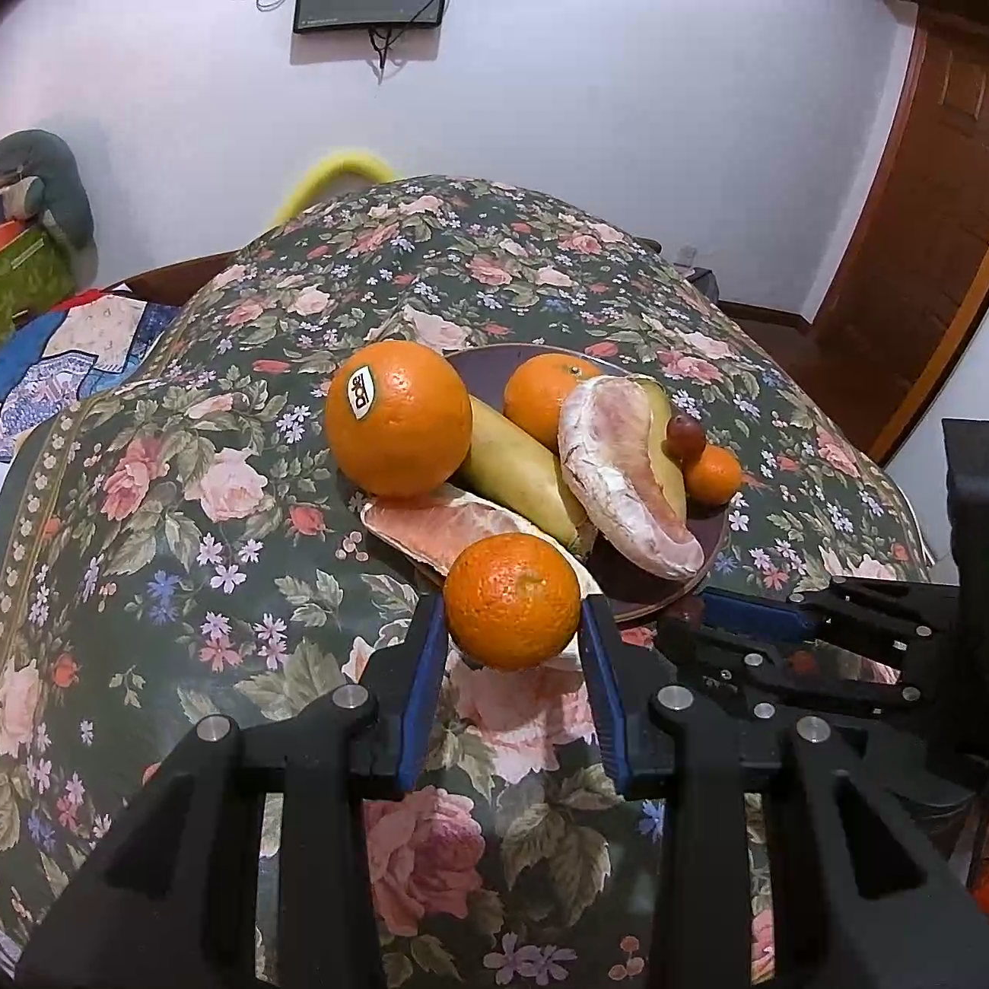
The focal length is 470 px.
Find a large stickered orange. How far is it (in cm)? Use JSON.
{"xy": [398, 410], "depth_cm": 16.9}
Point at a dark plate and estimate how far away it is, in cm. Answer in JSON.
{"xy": [634, 592], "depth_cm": 19.9}
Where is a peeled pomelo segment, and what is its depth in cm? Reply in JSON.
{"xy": [605, 413], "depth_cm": 20.4}
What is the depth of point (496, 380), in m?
0.29
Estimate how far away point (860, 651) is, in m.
0.15
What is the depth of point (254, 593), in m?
0.17
